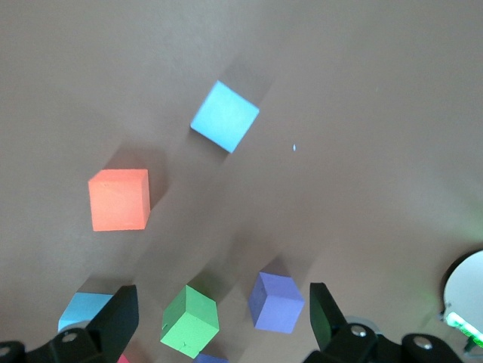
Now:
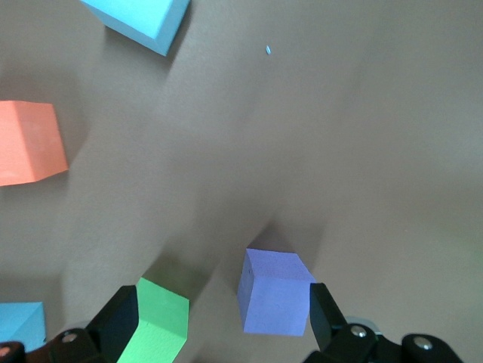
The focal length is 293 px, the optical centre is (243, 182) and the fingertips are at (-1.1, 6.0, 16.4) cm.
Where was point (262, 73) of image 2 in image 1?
[287, 162]
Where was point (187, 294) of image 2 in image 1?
[215, 298]
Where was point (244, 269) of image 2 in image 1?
[256, 285]
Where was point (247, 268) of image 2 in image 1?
[260, 286]
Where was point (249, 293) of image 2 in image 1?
[261, 303]
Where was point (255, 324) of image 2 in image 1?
[263, 323]
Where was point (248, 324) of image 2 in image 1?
[258, 323]
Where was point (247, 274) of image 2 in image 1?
[260, 290]
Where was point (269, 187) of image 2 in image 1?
[280, 233]
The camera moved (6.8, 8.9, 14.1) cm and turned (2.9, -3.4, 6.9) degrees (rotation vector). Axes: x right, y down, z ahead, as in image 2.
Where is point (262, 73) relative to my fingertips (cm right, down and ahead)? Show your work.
Match in image 1: (287, 162)
Lens distortion: small
With the camera's turn undone = (287, 162) rotated by (-2.9, 3.4, -6.9) degrees = (303, 170)
Disparity in y = 170 - 73 = 97 px
Pixels from centre = 170 - 182 = -12 px
Depth = (focal length × move down - pixels from centre × move ahead) / disparity = (293 × 8.9 - (-12) × 14.1) / 97 = (2607.7 - (-169.2)) / 97 = 2776.9 / 97 = 28.6 cm
Right of the camera = (x - centre x) × depth / focal length = (262 - 243) × 28.6 / 293 = 1.9 cm
Down from the camera = (y - centre y) × depth / focal length = (73 - 182) × 28.6 / 293 = -10.6 cm
From the fingertips = (right, down, depth) - fingertips = (1.9, -10.6, 28.6) - (-1.1, 6.0, 16.4) = (3.0, -16.6, 12.2) cm
Between the fingers? no
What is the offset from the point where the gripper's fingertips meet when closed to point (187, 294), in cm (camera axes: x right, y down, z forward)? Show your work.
Match in image 1: (215, 298)
Lens distortion: small
With the camera's turn undone = (215, 298) rotated by (-2.9, 3.4, -6.9) degrees = (247, 317)
Disparity in x = 247 - 187 = 60 px
Pixels from centre = 247 - 243 = 4 px
Depth = (focal length × move right - pixels from centre × move ahead) / disparity = (293 × 6.8 - 4 × 14.1) / 60 = (1992.4 - 56.4) / 60 = 1936 / 60 = 32.3 cm
Right of the camera = (x - centre x) × depth / focal length = (187 - 243) × 32.3 / 293 = -6.2 cm
Down from the camera = (y - centre y) × depth / focal length = (294 - 182) × 32.3 / 293 = 12.3 cm
From the fingertips = (right, down, depth) - fingertips = (-6.2, 12.3, 32.3) - (-1.1, 6.0, 16.4) = (-5.1, 6.3, 15.9) cm
Between the fingers? no
